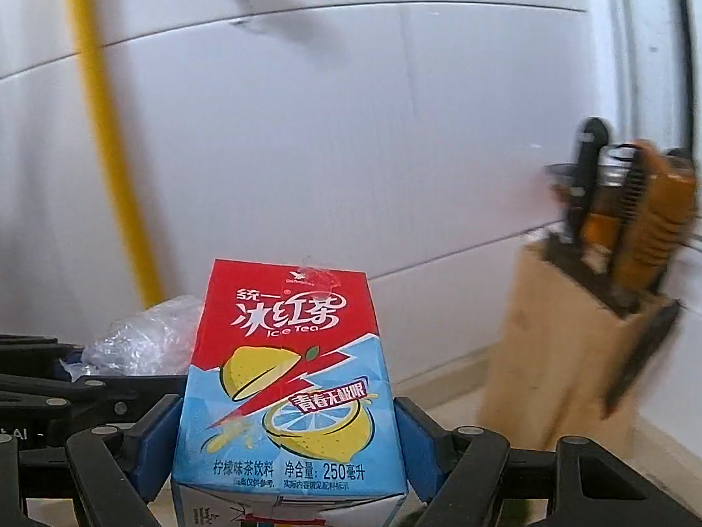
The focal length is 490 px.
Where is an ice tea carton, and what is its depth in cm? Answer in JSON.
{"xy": [286, 447], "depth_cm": 11.2}
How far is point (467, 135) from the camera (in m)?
0.424
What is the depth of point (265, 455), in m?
0.110
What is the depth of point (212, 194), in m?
0.375
